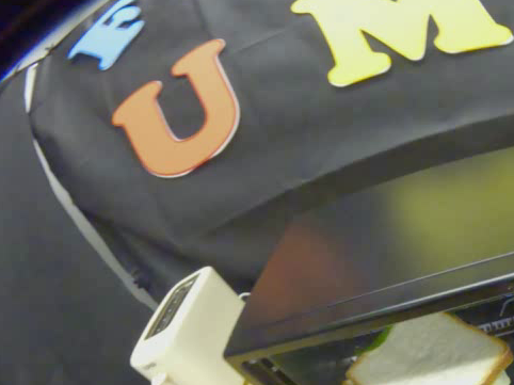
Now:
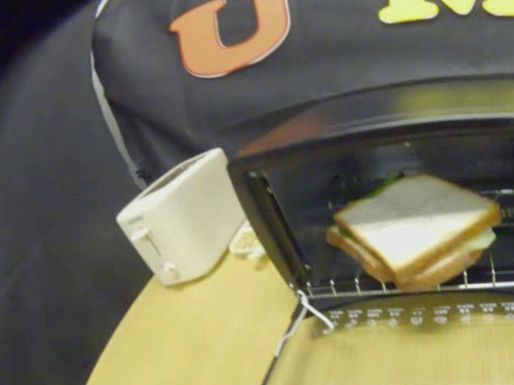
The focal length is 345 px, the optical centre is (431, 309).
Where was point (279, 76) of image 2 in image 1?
[246, 166]
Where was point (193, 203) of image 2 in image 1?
[201, 340]
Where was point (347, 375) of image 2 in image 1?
out of view
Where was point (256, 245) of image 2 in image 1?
hidden
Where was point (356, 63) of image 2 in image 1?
[321, 144]
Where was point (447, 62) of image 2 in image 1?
[415, 125]
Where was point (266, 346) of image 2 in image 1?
out of view
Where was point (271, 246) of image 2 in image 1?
out of view
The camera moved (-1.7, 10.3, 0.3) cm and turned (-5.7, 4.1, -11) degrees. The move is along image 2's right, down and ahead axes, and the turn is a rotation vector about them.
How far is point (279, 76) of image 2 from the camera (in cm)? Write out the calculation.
In image 1: (246, 166)
Lens distortion: too large to triangulate
Estimated depth ≈ 43.5 cm
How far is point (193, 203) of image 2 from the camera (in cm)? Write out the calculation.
In image 1: (201, 340)
Lens distortion: too large to triangulate
Estimated depth ≈ 34.6 cm
